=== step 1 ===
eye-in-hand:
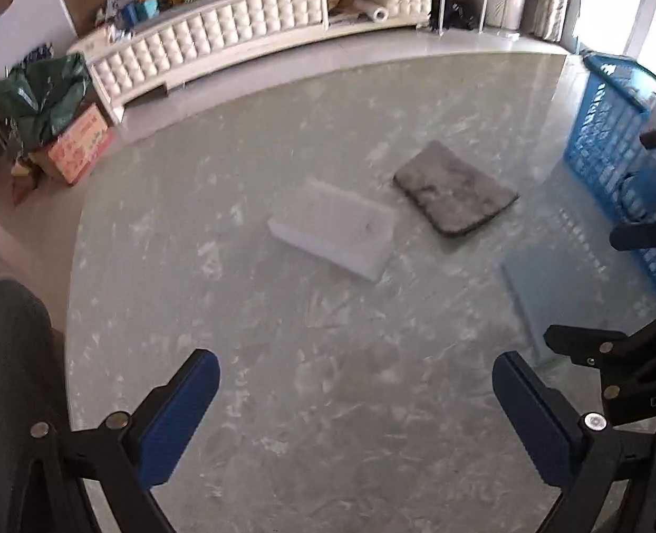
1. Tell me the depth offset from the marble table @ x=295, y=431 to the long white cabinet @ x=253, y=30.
approximately 938 millimetres
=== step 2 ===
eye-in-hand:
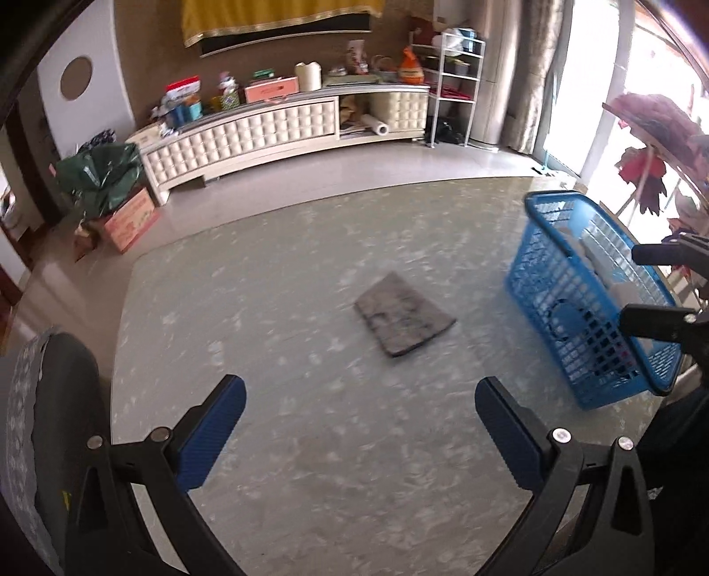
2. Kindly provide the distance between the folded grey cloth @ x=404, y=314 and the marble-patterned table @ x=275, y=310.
approximately 149 millimetres
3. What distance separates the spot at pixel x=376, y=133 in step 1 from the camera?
approximately 312 millimetres
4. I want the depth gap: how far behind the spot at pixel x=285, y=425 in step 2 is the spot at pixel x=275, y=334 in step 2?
approximately 58 millimetres
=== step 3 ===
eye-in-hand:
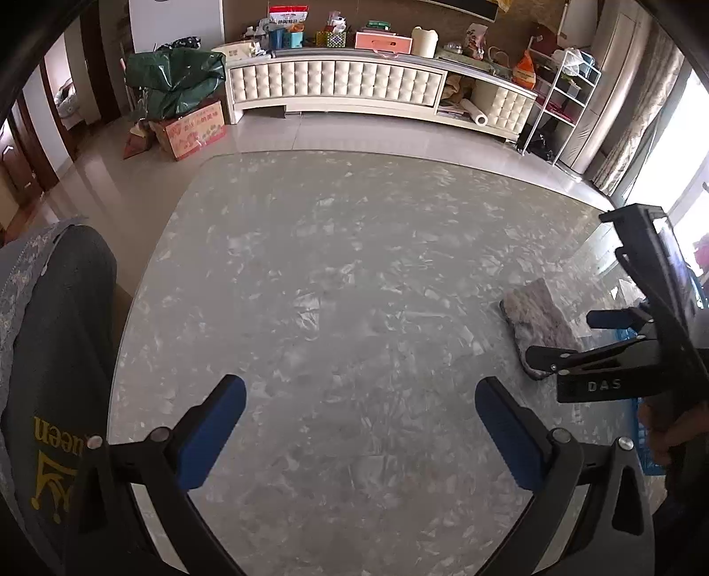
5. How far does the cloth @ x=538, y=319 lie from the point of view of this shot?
approximately 213 millimetres
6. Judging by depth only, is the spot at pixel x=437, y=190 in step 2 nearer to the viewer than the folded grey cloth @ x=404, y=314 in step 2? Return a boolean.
false
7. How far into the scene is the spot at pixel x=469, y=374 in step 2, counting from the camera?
approximately 262 millimetres
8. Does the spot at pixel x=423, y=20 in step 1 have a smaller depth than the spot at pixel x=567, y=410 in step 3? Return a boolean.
false
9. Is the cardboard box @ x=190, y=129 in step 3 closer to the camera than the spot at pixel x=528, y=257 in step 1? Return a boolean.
false
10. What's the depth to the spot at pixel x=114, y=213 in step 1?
approximately 299 millimetres
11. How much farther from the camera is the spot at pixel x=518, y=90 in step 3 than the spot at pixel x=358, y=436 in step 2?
747 millimetres
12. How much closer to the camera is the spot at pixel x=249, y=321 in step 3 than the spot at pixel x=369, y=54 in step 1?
1029 millimetres
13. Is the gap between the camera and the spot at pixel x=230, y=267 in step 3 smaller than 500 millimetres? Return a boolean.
true
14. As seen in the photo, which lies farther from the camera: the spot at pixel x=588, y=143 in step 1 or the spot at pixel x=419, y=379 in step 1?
the spot at pixel x=588, y=143 in step 1
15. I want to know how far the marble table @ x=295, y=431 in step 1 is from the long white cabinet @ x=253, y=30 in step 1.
approximately 1518 millimetres
